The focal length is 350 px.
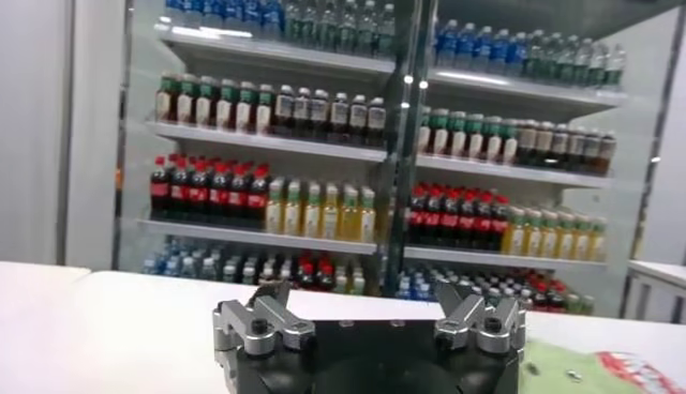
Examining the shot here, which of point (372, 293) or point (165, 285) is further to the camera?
point (372, 293)

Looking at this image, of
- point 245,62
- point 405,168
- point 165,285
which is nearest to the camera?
point 165,285

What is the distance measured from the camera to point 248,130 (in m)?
1.35

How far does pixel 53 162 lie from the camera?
6.103ft

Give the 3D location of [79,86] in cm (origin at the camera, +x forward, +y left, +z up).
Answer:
(182.7, 137.5, 60.8)

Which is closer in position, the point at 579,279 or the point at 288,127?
the point at 288,127

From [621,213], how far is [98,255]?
2.56m

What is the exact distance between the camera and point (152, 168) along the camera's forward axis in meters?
1.37

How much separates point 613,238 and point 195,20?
189.2 cm

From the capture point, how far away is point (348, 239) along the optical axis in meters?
1.39

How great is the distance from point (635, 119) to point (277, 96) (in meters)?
1.45

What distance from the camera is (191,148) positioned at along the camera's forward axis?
161.1 cm

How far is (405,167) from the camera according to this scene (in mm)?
1274

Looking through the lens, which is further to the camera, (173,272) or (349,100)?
(349,100)

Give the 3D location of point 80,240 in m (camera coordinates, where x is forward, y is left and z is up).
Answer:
(1.908, 1.429, -0.204)

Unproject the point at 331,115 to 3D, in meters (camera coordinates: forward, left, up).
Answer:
(1.377, 0.045, 0.341)

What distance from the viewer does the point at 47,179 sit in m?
1.87

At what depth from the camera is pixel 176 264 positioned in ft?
4.40

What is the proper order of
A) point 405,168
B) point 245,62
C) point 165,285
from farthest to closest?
point 245,62, point 405,168, point 165,285

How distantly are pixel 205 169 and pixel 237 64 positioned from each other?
1.700ft

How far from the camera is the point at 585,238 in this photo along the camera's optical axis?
57.70 inches

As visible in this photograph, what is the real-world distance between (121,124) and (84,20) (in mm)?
1077

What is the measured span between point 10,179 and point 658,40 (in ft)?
10.10
